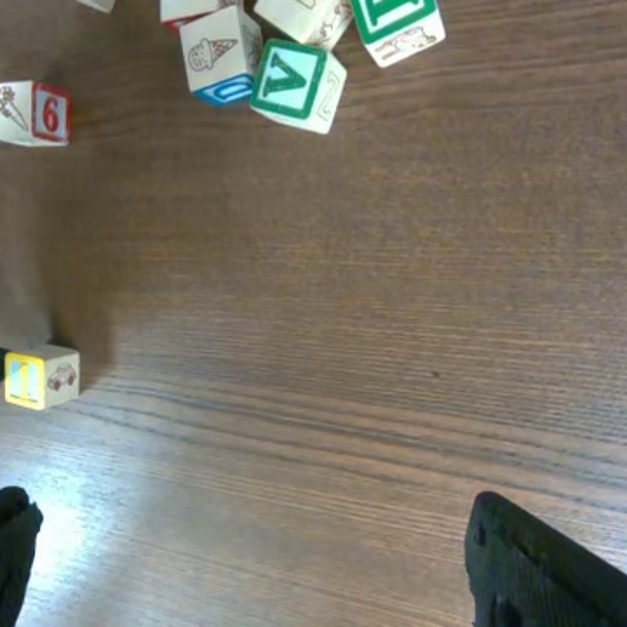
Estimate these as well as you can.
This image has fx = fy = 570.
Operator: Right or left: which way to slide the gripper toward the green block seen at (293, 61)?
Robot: right
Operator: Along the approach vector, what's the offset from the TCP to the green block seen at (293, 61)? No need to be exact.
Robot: approximately 19 centimeters
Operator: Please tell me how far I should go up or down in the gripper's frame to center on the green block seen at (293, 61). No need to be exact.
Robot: 7 centimeters up
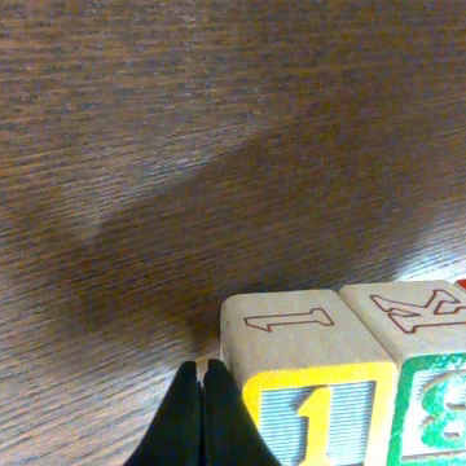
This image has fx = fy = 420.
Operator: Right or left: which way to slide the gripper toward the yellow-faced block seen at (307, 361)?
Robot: right
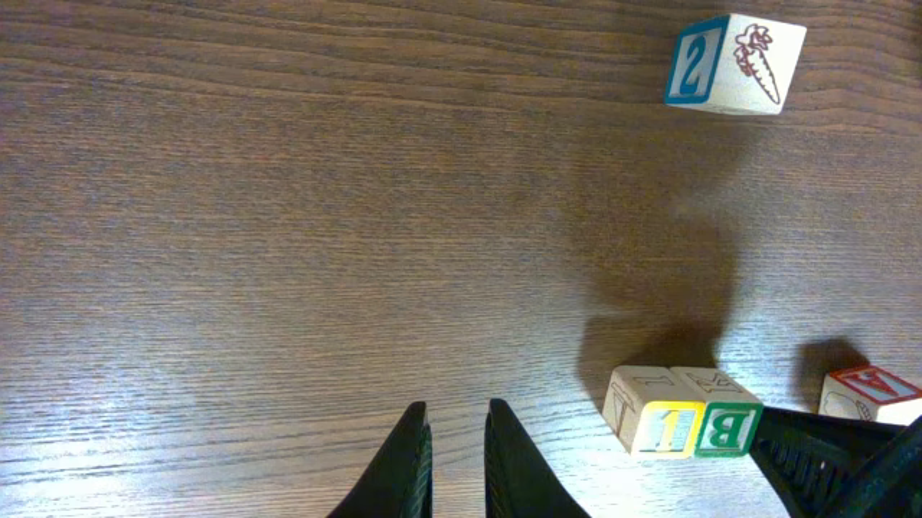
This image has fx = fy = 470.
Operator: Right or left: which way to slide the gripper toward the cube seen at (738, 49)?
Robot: right
